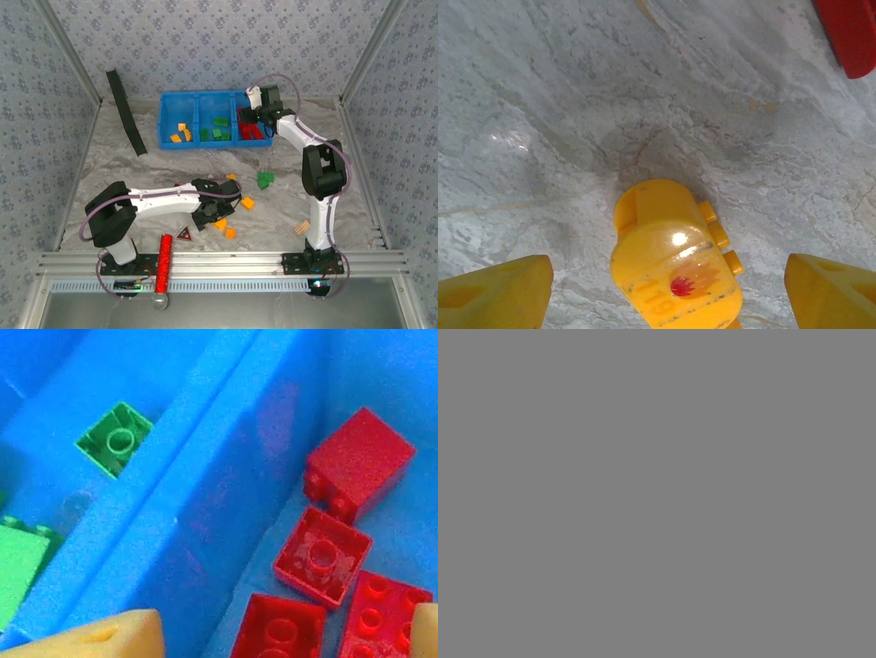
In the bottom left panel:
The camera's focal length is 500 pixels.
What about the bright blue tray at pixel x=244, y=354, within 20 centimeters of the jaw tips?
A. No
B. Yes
B. Yes
